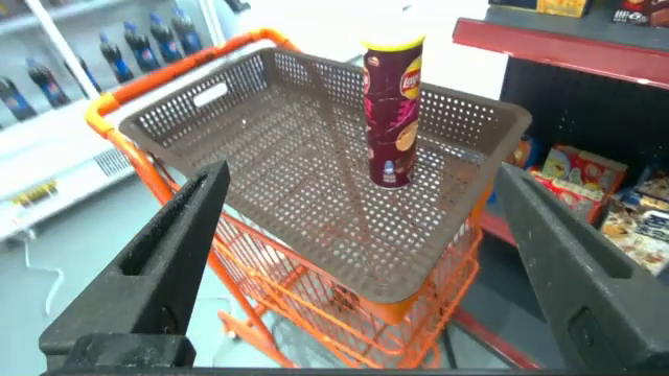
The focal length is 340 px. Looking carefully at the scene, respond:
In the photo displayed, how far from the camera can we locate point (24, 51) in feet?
4.49

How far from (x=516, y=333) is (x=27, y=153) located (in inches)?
71.32

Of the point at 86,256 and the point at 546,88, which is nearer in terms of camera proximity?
the point at 546,88

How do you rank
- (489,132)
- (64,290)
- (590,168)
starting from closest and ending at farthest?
1. (489,132)
2. (590,168)
3. (64,290)

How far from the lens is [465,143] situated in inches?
22.17

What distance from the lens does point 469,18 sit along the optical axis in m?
0.61

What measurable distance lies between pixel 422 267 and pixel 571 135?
2.243ft

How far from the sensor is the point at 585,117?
784 mm

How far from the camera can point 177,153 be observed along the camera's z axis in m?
0.61

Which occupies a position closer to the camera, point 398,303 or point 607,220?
point 398,303

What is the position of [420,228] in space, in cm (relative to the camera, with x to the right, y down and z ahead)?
(11.3, 5.3, 46.0)

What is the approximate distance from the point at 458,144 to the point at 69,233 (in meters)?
1.62

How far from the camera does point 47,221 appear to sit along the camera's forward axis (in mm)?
1512

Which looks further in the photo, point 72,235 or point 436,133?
point 72,235

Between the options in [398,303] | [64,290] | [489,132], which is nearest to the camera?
[398,303]

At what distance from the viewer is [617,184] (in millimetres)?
757

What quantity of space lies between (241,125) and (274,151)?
102 millimetres

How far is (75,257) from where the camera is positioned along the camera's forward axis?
1381 millimetres

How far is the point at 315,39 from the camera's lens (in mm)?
1943

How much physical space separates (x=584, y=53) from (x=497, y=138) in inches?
6.83

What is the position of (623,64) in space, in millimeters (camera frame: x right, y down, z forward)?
(407, -175, 494)

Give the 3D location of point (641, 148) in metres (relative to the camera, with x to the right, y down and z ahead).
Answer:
(0.645, -0.082, 0.735)

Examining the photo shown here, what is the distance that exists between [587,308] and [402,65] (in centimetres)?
34.9
